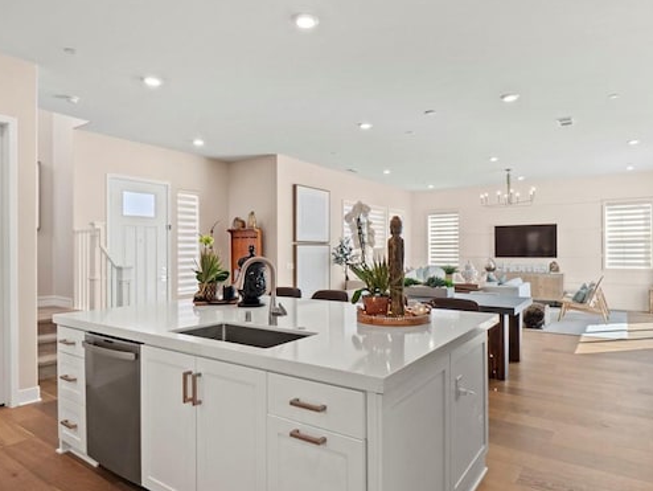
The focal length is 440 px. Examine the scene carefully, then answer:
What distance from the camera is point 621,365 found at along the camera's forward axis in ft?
14.7

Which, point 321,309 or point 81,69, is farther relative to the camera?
point 81,69

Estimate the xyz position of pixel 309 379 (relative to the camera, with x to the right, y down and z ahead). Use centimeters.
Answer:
(-5, 45, 146)

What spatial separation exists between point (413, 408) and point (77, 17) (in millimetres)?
3160

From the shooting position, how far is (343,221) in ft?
27.9

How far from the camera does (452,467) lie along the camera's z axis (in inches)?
73.2

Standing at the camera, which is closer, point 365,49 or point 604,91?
point 365,49

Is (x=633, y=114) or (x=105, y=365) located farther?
(x=633, y=114)

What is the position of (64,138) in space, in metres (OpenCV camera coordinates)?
(-3.42, -1.39, 5.93)

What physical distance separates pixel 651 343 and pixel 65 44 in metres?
7.06

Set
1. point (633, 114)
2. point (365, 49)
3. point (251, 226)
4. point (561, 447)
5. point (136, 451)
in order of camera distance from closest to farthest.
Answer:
point (136, 451), point (561, 447), point (365, 49), point (633, 114), point (251, 226)

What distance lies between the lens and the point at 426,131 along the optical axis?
18.4 feet

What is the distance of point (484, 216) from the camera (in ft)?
34.0

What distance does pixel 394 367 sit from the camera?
1.39 m

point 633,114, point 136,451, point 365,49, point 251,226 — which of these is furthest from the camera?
point 251,226

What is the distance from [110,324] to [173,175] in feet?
15.6

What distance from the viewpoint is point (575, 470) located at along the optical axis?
2356 millimetres

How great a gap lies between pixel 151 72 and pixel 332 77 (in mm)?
1536

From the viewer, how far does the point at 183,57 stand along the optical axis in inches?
140

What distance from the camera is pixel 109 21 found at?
3.01 meters

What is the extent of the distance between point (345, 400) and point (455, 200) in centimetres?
1002

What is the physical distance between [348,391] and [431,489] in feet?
2.20

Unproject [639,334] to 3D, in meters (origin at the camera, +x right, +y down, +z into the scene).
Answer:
(4.53, 1.29, 6.13)
